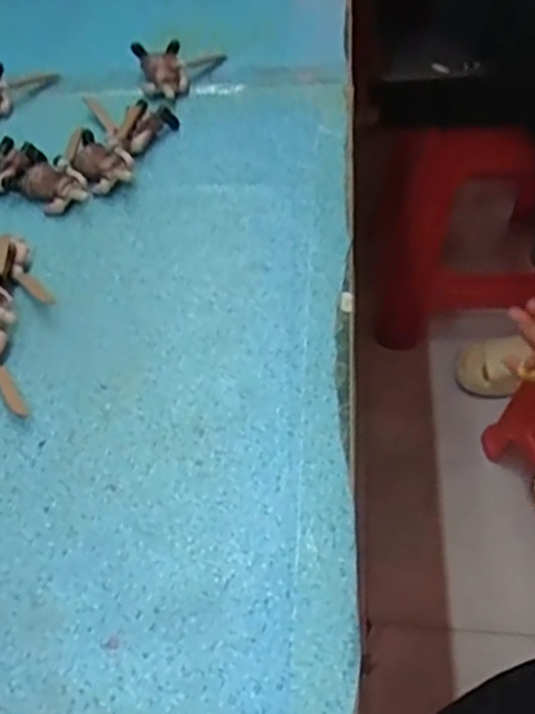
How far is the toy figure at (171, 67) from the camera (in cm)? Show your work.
Edges: (138, 64), (225, 59)
Physical span: about 7.1 cm
Span in the image = sqrt((225 - 138)^2 + (64 - 59)^2) = 87 px
Focal length: about 740 px
Depth = focal length * physical span / span in the image = 740 * 7.1 / 87 = 60.4 cm
